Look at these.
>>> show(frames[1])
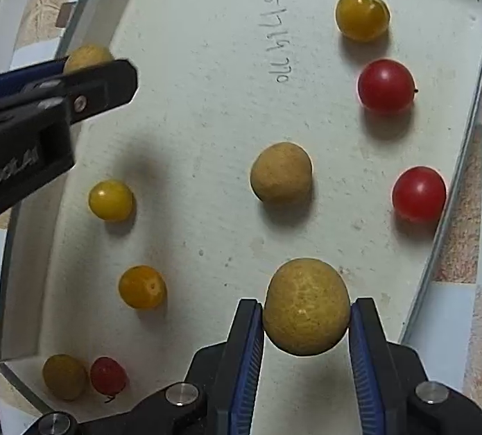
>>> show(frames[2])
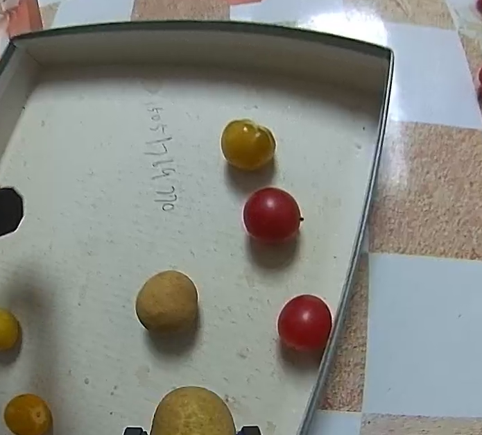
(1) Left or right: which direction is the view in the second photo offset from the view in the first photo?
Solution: Right
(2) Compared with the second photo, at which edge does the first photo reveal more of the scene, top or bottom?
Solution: Bottom
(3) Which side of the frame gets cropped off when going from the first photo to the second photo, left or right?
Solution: Left
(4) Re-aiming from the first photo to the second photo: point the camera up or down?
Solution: Up
